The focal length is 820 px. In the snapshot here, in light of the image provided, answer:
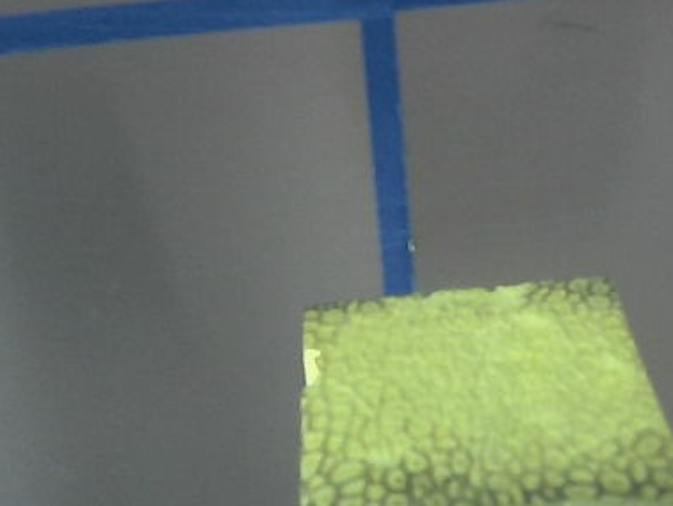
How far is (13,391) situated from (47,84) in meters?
0.095

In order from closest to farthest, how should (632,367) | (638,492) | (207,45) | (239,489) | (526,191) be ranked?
(638,492) < (632,367) < (207,45) < (526,191) < (239,489)

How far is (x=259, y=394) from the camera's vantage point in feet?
0.888

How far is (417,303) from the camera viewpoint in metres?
0.158

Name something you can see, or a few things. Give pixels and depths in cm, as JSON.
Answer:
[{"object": "block", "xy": [488, 462], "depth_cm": 12.2}]

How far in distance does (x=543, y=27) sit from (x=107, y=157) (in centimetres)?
13.3

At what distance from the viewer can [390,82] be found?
0.790 ft

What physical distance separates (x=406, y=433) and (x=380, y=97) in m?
0.134

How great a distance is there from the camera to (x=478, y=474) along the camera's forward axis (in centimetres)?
12.0

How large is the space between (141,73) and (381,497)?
155 mm

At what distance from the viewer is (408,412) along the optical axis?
5.26 inches

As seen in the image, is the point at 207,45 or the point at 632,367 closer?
the point at 632,367

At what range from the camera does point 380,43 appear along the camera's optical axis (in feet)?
0.777

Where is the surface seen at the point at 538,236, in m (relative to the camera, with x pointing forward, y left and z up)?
(0.260, -0.065, 0.005)

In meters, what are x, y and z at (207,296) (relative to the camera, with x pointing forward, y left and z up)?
(0.258, 0.039, -0.013)

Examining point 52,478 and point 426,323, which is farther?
point 52,478

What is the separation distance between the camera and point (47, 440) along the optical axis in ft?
0.886

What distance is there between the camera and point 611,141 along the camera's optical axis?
25.2 centimetres
